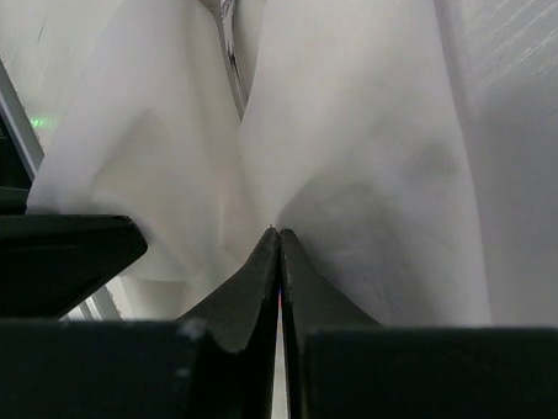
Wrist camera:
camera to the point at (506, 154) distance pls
10.7 centimeters.
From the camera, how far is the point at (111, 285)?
25.2 centimeters.
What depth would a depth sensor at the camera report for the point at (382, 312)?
13.3 centimeters.
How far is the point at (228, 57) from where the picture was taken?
15.0 centimeters.
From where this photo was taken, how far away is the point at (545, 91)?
9.9 centimeters.
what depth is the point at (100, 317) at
26.6 centimeters.
